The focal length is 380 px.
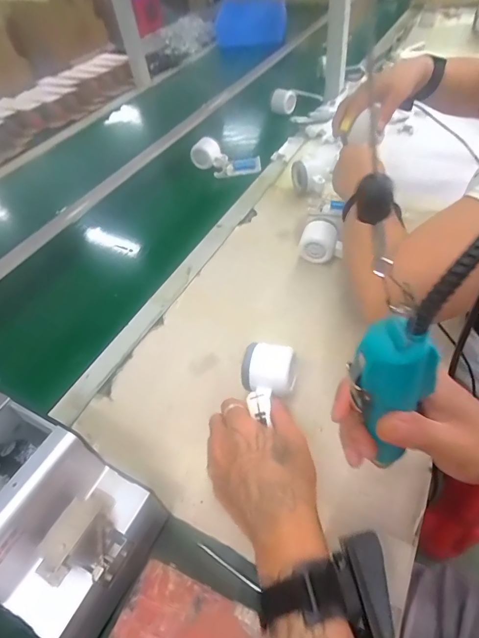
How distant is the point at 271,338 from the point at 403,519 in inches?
10.32

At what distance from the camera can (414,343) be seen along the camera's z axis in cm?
20.5

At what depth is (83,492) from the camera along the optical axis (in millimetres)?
346

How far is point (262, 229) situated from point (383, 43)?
3.576 feet

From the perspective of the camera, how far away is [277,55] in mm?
1634

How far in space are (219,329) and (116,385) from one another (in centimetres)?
16.6

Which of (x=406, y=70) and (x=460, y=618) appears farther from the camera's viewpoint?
(x=406, y=70)

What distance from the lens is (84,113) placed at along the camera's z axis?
123.4 cm

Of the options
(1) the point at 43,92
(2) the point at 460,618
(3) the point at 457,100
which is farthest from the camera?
(1) the point at 43,92

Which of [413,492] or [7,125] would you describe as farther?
[7,125]

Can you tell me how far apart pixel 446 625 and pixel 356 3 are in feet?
7.76

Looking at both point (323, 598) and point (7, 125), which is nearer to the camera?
point (323, 598)

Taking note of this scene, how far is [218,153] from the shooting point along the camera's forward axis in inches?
33.42

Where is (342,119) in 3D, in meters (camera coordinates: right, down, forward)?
(0.159, -0.308, 0.588)

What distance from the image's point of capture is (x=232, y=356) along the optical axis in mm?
539

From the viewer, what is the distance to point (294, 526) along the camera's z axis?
0.29m

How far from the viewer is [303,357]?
0.49 metres

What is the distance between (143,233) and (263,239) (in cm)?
99.3

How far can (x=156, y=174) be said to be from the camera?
135.8 cm

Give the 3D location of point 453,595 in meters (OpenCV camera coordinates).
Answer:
(0.263, 0.340, 0.469)

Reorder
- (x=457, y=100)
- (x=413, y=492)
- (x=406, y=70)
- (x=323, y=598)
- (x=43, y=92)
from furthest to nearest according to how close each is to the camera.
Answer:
(x=43, y=92), (x=457, y=100), (x=406, y=70), (x=413, y=492), (x=323, y=598)

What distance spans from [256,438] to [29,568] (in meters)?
0.21

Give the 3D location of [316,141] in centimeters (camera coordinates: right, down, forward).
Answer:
(17.5, -40.6, 87.3)
